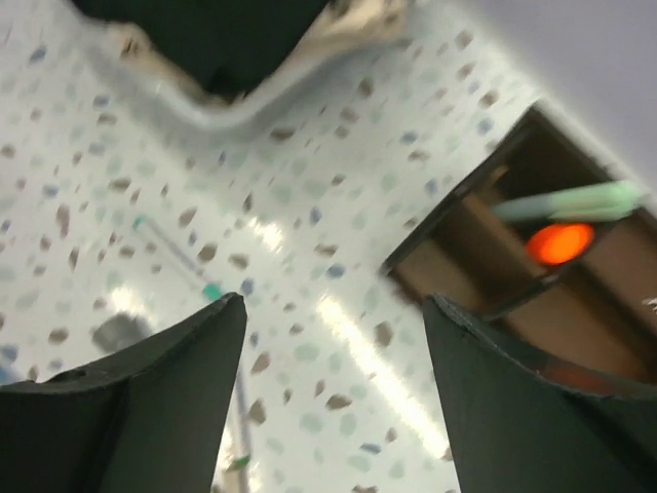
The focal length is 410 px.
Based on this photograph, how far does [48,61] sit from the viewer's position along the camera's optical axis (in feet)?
1.36

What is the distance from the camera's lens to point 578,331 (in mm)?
280

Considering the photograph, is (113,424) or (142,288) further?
(142,288)

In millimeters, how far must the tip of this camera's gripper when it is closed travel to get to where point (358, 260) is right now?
229

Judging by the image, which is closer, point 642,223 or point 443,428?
point 642,223

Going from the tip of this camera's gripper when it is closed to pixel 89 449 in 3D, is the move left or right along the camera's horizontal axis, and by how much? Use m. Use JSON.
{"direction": "left", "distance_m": 0.036}

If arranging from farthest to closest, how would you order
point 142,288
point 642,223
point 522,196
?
point 142,288 → point 522,196 → point 642,223

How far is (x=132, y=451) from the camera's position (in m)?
0.07

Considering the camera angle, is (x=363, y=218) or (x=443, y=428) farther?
(x=363, y=218)

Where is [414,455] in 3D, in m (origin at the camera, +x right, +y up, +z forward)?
(0.065, -0.171, 0.338)

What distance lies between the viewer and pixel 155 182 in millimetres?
387

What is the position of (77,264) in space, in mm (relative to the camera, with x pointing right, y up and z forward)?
(-237, -11, 365)

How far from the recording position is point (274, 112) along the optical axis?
0.39 m

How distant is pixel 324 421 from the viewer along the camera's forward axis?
34.2 cm

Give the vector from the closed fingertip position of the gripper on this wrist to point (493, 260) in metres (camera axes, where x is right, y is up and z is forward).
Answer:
(0.110, 0.013, 0.130)

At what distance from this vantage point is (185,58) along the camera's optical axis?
0.841 feet

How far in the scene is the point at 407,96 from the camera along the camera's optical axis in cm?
42.1

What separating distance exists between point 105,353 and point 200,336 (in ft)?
0.99

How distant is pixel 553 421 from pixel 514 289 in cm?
22.4

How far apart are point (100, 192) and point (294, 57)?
0.757 feet

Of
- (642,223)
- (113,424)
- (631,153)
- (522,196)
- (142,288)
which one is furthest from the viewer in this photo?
(631,153)

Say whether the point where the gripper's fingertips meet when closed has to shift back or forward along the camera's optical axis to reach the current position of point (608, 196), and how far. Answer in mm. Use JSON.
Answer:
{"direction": "forward", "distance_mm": 85}

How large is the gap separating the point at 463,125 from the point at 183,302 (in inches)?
12.79

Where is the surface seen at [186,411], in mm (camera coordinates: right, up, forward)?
(-36, -38, 95)

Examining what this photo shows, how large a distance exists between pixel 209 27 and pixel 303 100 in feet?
0.52

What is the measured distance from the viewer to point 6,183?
38.1 centimetres

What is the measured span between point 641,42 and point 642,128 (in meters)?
0.09
